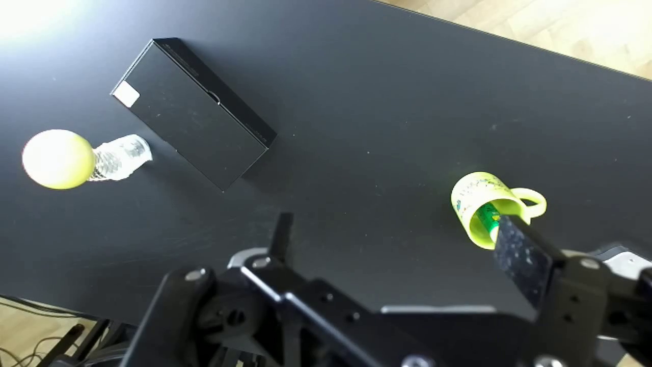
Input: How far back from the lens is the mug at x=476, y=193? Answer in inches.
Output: 21
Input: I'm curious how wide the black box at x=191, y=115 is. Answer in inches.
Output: 5
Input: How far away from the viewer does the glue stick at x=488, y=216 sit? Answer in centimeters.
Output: 56
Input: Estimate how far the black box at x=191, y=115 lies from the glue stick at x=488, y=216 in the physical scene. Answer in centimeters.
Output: 45
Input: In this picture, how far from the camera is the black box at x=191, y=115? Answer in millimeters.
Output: 509
